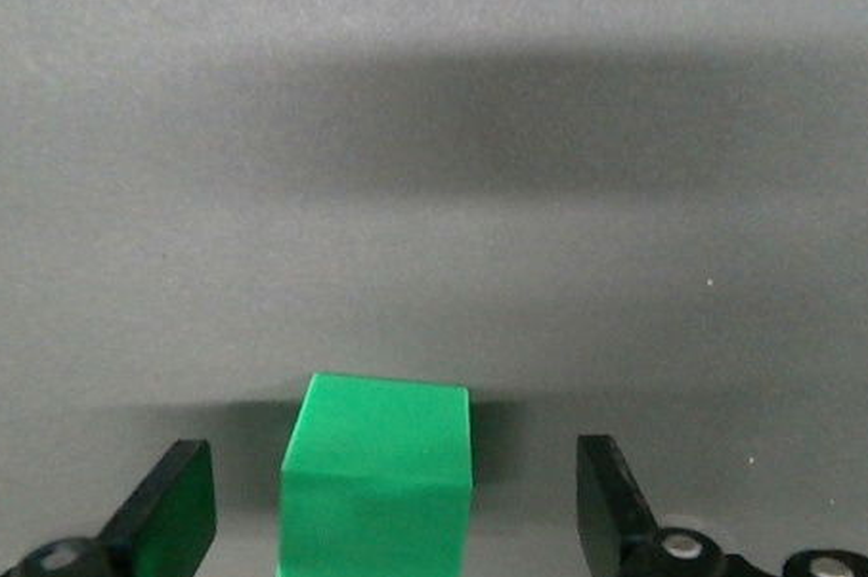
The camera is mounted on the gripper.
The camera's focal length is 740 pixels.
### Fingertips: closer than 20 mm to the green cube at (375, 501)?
No.

